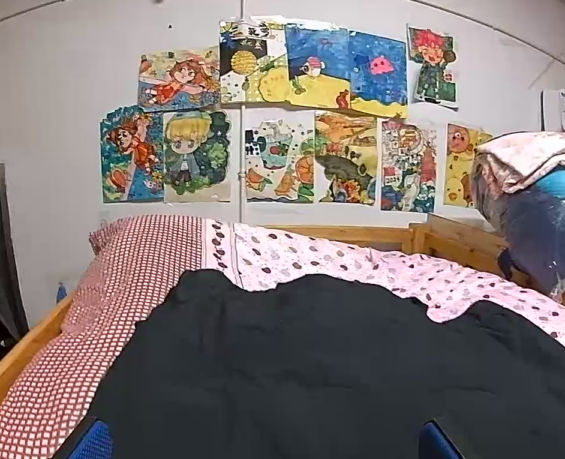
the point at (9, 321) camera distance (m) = 1.29
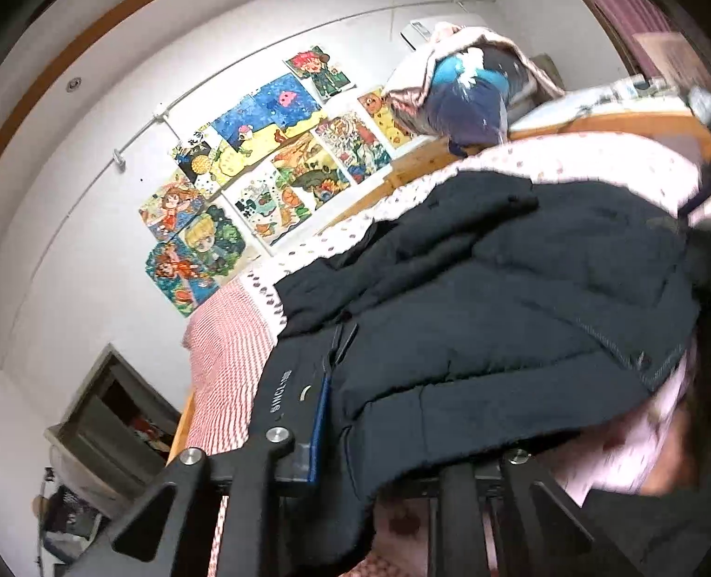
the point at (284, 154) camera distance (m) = 1.26
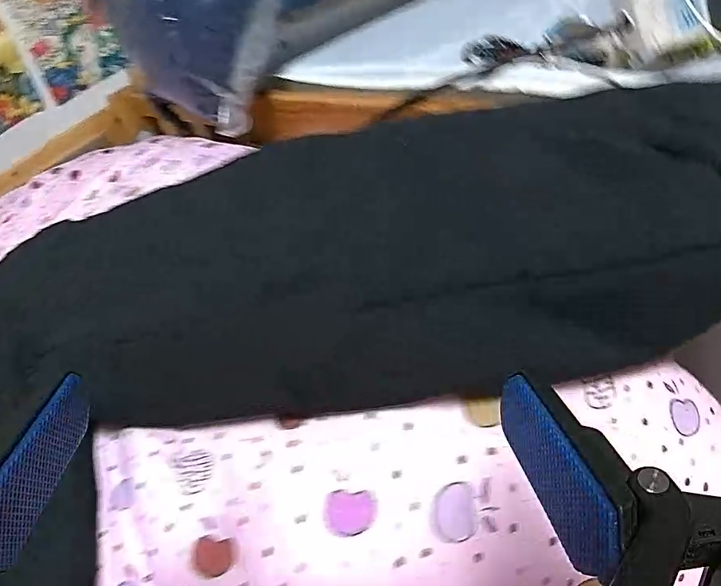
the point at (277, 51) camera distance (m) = 0.55
